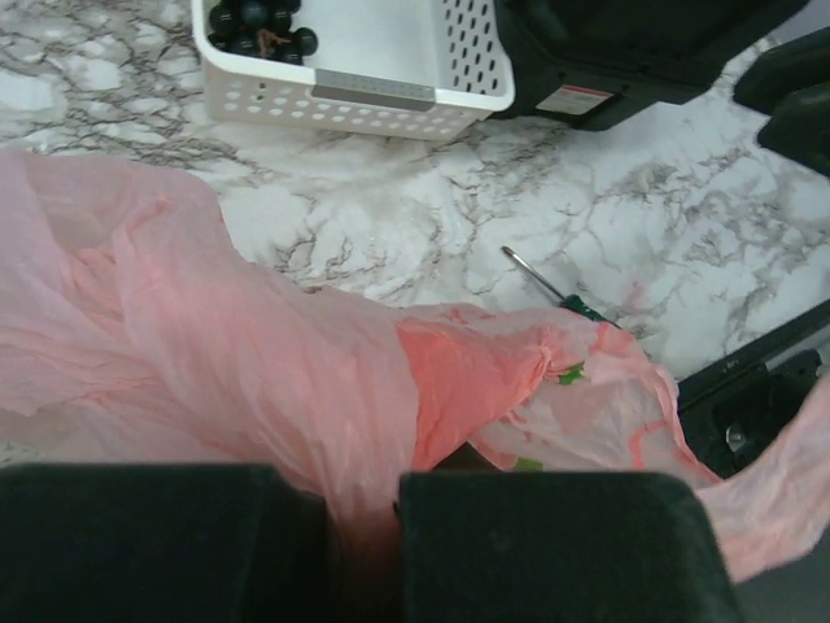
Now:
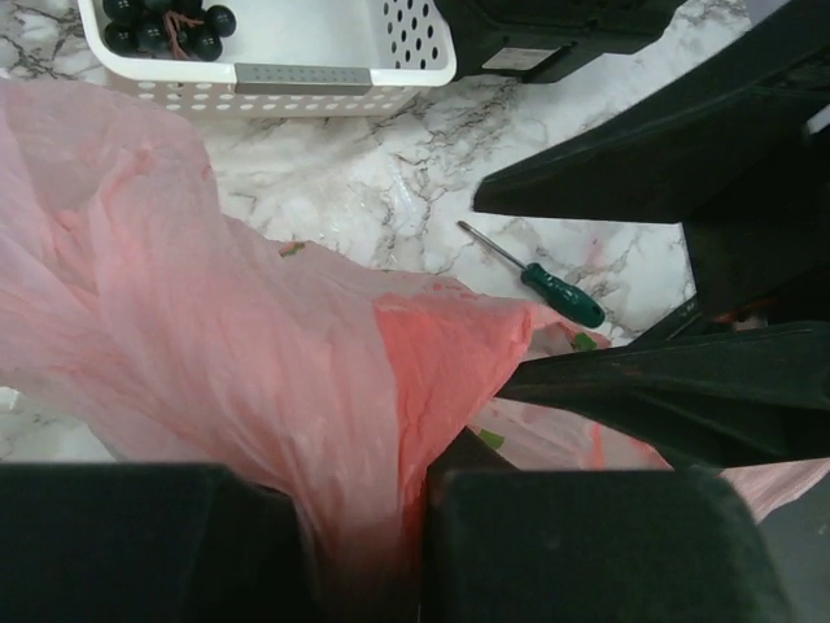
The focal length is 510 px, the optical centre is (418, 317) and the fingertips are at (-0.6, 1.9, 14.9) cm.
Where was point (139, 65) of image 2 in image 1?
[234, 61]
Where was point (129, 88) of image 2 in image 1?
[218, 87]
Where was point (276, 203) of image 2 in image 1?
[334, 207]
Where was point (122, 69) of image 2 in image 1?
[220, 62]
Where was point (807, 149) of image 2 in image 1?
out of view
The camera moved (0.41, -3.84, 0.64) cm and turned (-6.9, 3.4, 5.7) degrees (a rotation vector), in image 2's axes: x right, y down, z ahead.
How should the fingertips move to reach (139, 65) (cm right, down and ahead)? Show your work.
Match in image 1: (234, 61)
Lens distortion: small
Without the rotation = (234, 61) rotated by (6.9, -3.4, -5.7) degrees = (154, -6)
Shift in y = -6 - 65 = -71 px
Pixels from centre = -6 - 317 = -323 px
Depth = (focal length * move down - pixels from centre * move ahead) / shift = (510 * (-3.84) - (-323) * 0.64) / (-71) = (-1958.4 - (-206.72)) / (-71) = -1751.68 / (-71) = 24.7 cm
Right of the camera: about -13.8 cm
Down from the camera: about -12.3 cm
Offset = (right, down, depth) - fingertips = (-13.8, -12.3, 24.7) - (-0.6, 1.9, 14.9) = (-13.2, -14.2, 9.8) cm
Between the fingers? no
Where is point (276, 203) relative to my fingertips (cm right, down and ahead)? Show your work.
Match in image 1: (334, 207)
Lens distortion: small
Without the rotation = (334, 207) rotated by (6.9, -3.4, -5.7) degrees = (285, 150)
Shift in y = 150 - 203 = -53 px
Pixels from centre = 150 - 317 = -167 px
Depth = (focal length * move down - pixels from centre * move ahead) / shift = (510 * (-3.84) - (-167) * 0.64) / (-53) = (-1958.4 - (-106.88)) / (-53) = -1851.52 / (-53) = 34.9 cm
Right of the camera = (x - centre x) * depth / focal length = (276 - 418) * 34.9 / 510 = -9.7 cm
Down from the camera = (y - centre y) * depth / focal length = (203 - 317) * 34.9 / 510 = -7.8 cm
Offset = (right, down, depth) - fingertips = (-9.7, -7.8, 34.9) - (-0.6, 1.9, 14.9) = (-9.1, -9.7, 20.0) cm
Between the fingers? no
